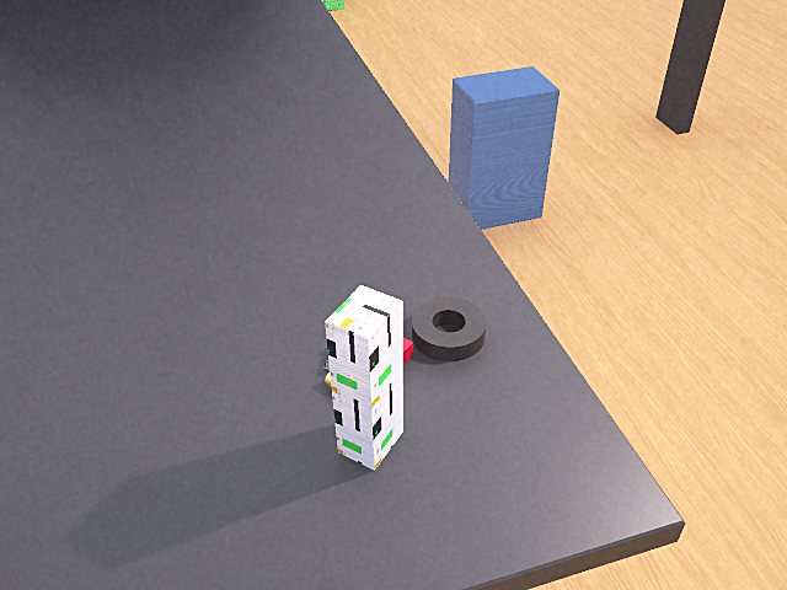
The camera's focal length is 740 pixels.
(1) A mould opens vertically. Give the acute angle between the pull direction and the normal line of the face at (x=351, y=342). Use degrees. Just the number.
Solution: 90
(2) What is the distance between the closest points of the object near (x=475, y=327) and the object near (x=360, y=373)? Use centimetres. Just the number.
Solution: 8.9
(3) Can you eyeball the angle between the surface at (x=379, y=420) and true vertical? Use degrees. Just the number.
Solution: 0
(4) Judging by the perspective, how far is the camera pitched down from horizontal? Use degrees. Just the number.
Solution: 41
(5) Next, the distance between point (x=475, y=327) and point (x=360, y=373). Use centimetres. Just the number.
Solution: 19.8
